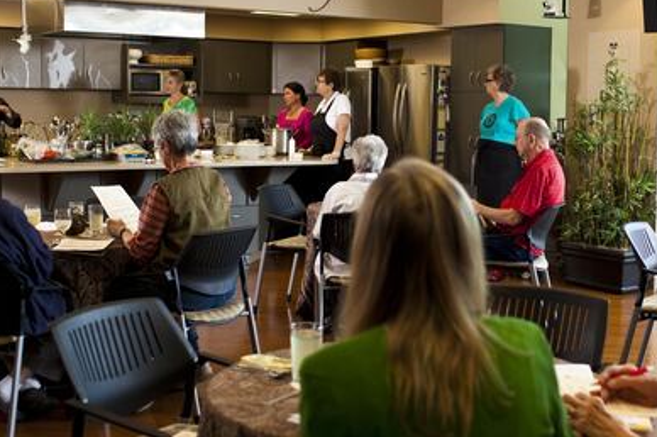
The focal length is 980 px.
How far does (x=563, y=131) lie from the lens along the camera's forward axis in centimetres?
864

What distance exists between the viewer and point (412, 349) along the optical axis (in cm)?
151

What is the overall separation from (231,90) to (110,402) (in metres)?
9.80

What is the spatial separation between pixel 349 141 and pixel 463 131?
1149 millimetres

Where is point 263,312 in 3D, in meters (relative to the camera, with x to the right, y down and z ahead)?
(-0.44, 0.63, 6.70)

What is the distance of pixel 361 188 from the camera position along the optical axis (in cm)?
525

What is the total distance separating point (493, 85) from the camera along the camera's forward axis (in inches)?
310

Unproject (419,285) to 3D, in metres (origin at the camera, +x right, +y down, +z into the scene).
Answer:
(0.14, 0.11, 1.54)

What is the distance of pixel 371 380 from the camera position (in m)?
1.50

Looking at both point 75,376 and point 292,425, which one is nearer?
point 292,425

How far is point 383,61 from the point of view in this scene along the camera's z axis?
11312mm

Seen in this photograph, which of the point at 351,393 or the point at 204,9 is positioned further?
the point at 204,9

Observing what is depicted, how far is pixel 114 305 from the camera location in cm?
292

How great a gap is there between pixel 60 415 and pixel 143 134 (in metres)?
4.78

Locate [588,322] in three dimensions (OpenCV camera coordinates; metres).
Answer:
(0.81, 0.32, 3.01)

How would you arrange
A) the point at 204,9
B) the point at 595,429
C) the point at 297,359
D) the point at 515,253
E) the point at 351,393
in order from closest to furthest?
the point at 351,393 < the point at 595,429 < the point at 297,359 < the point at 515,253 < the point at 204,9

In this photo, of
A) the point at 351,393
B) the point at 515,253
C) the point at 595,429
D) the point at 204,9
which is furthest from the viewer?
the point at 204,9

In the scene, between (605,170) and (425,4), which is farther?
(425,4)

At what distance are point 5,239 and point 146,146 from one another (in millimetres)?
4800

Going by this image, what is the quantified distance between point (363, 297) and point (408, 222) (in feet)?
0.48

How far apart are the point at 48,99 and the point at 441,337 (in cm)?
1087

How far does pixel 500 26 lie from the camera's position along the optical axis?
367 inches

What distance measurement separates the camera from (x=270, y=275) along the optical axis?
319 inches
